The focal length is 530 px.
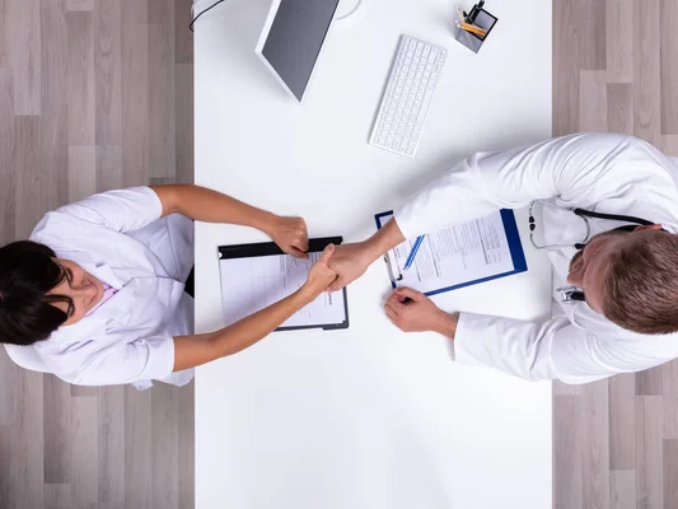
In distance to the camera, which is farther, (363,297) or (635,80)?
(635,80)

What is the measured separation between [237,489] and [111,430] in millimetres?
1014

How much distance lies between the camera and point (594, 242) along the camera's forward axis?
116 centimetres

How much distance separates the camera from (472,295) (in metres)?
1.43

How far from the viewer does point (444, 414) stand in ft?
4.64

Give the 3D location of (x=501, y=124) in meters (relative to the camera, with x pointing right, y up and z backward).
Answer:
(0.44, 0.35, -1.42)

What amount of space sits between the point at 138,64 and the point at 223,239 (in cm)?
122

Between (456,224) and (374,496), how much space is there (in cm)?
76

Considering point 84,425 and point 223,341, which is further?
point 84,425

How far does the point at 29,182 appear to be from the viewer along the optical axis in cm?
228

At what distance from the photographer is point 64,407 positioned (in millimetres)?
2220

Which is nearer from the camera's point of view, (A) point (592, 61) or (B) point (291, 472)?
(B) point (291, 472)

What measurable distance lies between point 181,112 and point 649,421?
2297 mm

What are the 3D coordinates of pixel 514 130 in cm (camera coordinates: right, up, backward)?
(47, 33, -142)

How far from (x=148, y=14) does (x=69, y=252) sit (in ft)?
4.47

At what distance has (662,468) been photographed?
2.11 meters

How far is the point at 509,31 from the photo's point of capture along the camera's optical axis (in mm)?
1403

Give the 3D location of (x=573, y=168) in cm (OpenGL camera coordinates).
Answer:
(53, 20, -120)

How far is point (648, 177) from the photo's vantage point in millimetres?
1170

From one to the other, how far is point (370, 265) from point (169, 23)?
152 centimetres

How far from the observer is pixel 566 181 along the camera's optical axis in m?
1.22
